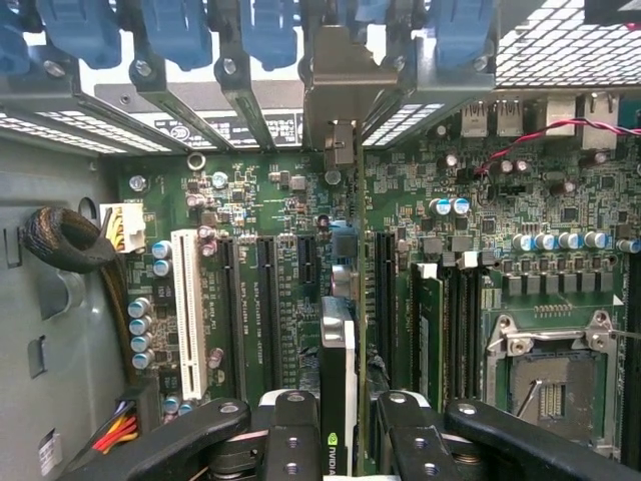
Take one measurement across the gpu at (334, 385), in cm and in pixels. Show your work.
True span ≈ 1.2 cm
Edges: (320, 386), (356, 385)
Apparent span = sqrt((356 - 320)^2 + (386 - 385)^2) = 36 px
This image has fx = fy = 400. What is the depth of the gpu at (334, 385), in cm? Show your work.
Depth = focal length * true span / apparent span = 400 * 1.2 / 36 = 13.3 cm
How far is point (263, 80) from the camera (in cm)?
20.6
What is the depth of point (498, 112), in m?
0.191
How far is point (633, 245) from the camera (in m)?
0.214
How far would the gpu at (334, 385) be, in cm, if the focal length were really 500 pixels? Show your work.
Depth = focal length * true span / apparent span = 500 * 1.2 / 36 = 16.7 cm
